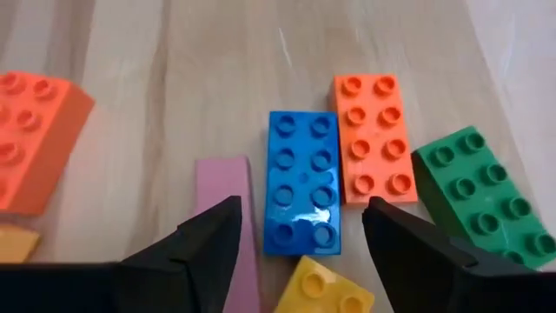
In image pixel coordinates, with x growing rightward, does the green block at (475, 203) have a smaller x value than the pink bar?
No

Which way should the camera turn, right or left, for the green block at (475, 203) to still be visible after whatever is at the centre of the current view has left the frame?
Right

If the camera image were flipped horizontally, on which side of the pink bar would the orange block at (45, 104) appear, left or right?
Right

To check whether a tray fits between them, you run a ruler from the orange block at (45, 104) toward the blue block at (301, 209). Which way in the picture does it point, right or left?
Right

